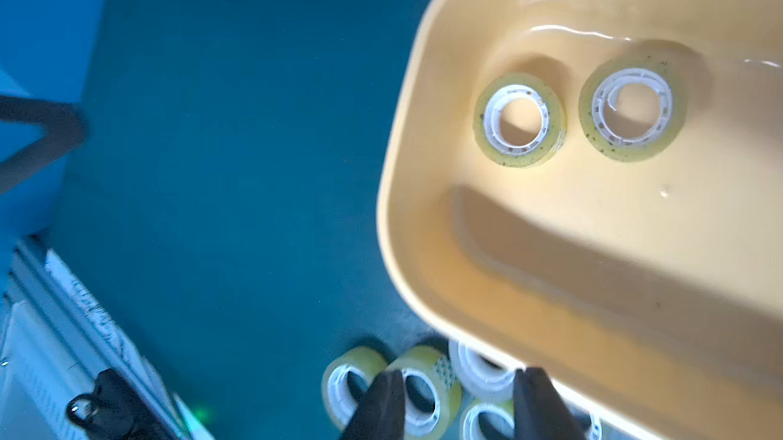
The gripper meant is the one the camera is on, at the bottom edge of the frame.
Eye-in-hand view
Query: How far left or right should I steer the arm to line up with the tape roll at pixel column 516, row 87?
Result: 3 cm right to line up with the tape roll at pixel column 516, row 87.
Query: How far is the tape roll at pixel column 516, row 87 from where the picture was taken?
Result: Somewhere near 20 cm.
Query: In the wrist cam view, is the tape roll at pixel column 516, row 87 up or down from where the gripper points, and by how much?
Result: Jog 4 cm up.
